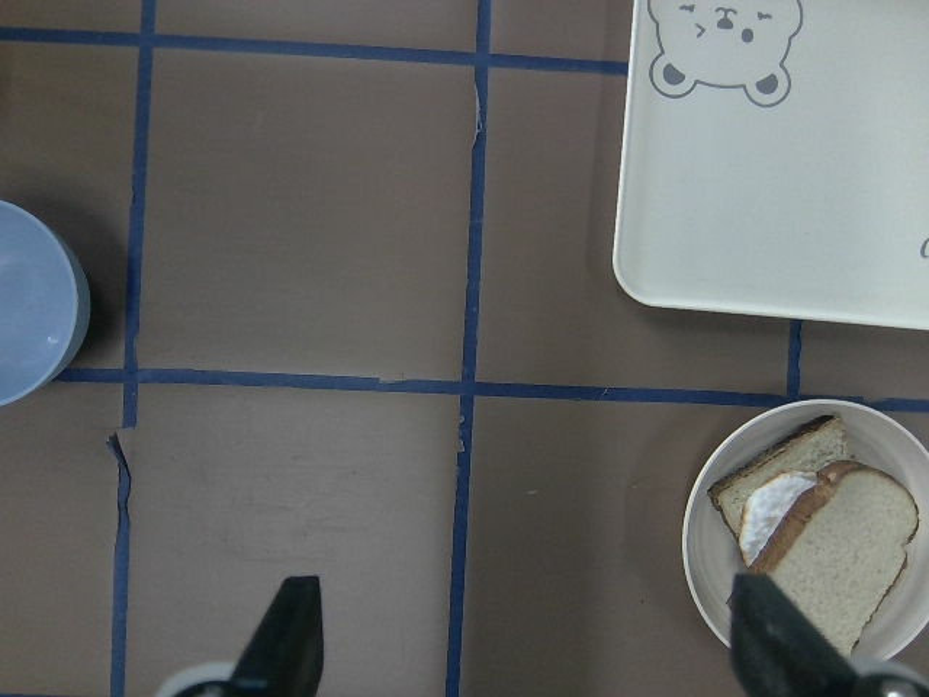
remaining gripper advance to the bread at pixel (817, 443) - 12.5 inches
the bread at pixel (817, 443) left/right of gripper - Right
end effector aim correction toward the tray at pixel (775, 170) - 8.3 inches to the right, 5.9 inches up
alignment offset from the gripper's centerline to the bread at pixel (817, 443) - 9.2 inches to the right, 1.8 inches down
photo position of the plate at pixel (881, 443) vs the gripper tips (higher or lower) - Higher
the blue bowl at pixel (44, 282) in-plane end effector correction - 12.1 inches to the left, 2.8 inches up
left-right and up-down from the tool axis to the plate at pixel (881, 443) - 11.2 inches to the right, 1.8 inches down
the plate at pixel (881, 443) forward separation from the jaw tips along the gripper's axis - 12.8 inches
